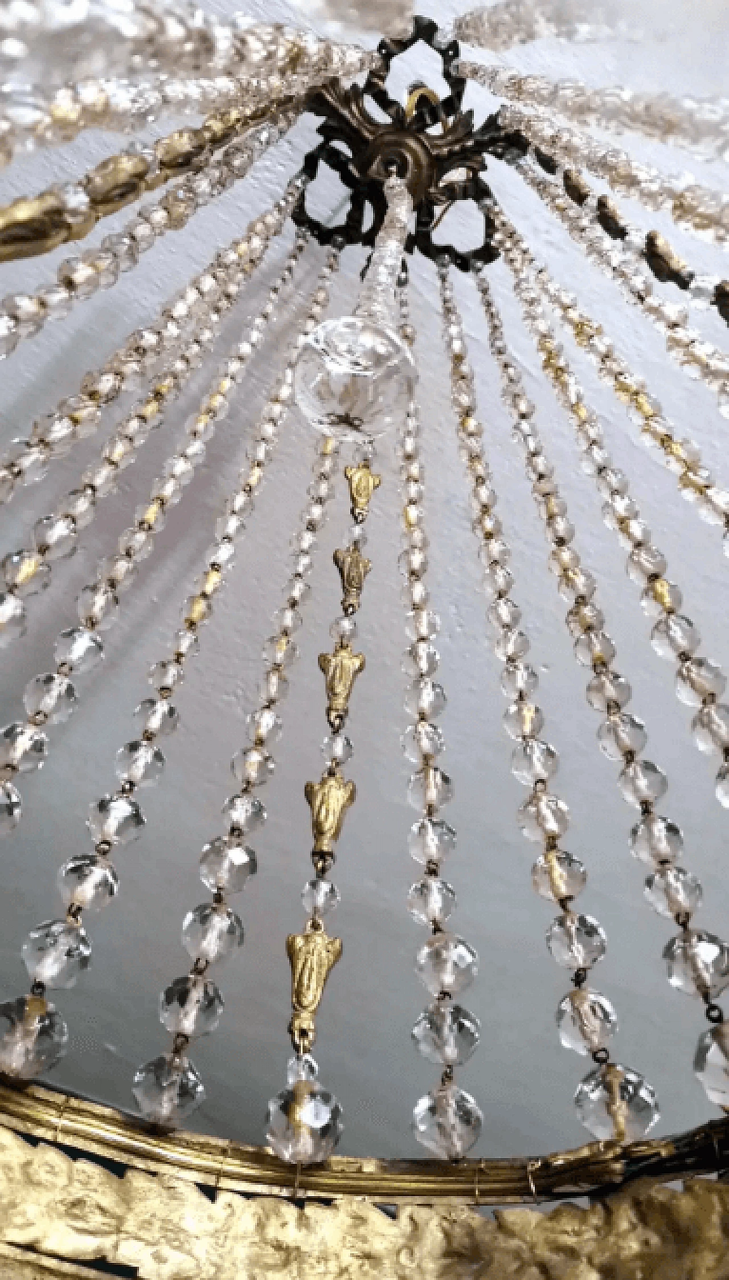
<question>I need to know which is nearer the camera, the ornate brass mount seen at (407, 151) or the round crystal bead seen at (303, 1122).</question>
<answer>Going with the round crystal bead.</answer>
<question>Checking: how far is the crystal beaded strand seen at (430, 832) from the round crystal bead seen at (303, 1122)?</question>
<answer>Looks like 8.6 centimeters.</answer>
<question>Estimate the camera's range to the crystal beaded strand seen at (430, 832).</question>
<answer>Close to 45.9 centimeters.</answer>
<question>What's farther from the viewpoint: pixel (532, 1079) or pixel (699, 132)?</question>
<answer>Pixel (532, 1079) is farther.</answer>
